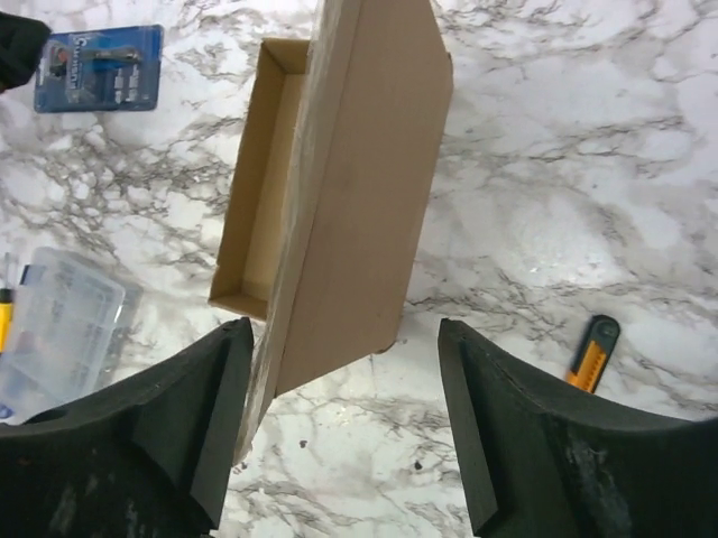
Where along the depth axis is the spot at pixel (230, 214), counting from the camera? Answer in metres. roughly 0.442 m
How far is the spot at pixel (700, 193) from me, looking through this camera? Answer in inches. roughly 14.5 in
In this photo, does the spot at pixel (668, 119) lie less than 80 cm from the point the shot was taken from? yes
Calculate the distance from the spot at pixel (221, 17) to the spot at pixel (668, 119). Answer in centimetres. roughly 47.3 cm
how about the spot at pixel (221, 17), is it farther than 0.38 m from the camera yes
